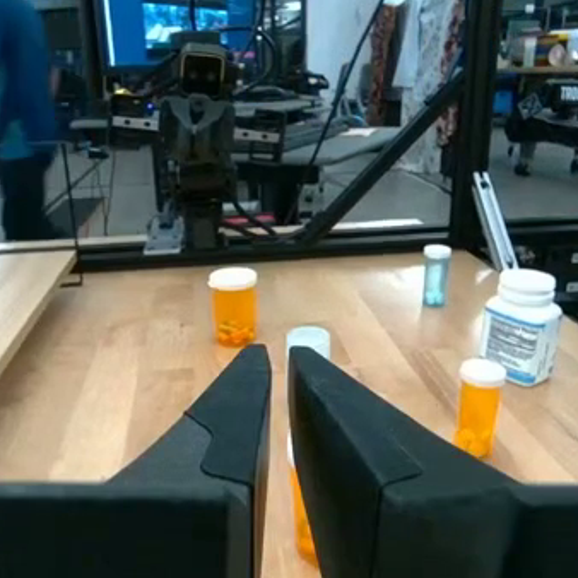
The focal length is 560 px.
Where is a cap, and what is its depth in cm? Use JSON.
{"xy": [483, 373], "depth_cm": 33.8}
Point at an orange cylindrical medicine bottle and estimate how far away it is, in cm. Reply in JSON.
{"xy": [231, 281], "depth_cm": 50.7}
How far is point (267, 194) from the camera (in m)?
1.127
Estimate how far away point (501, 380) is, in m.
0.334
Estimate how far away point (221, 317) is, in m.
0.518
